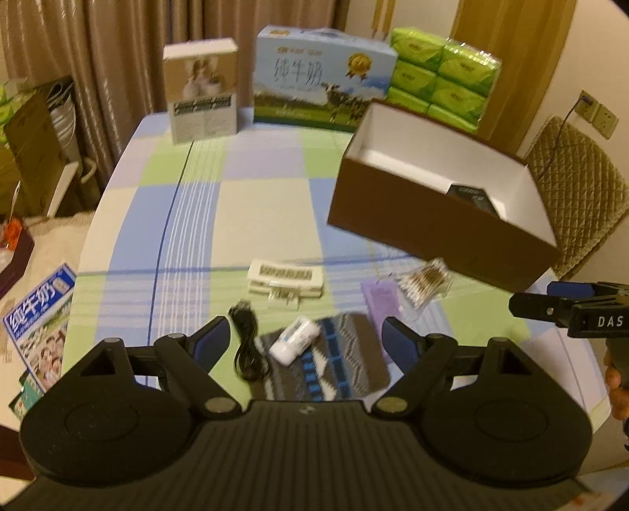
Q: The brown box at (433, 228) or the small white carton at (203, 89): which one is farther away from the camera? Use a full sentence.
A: For the brown box at (433, 228) versus the small white carton at (203, 89), the deeper object is the small white carton.
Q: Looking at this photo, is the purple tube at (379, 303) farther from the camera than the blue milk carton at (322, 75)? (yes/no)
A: No
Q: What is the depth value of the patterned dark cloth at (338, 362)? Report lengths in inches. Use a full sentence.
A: The camera sees the patterned dark cloth at (338, 362) at a depth of 10.9 inches.
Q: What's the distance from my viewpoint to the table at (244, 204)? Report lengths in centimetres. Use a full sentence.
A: The estimated depth of the table at (244, 204) from the camera is 42.9 centimetres.
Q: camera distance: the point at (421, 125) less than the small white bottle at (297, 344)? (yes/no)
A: No
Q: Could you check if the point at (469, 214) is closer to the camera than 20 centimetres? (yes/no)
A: No
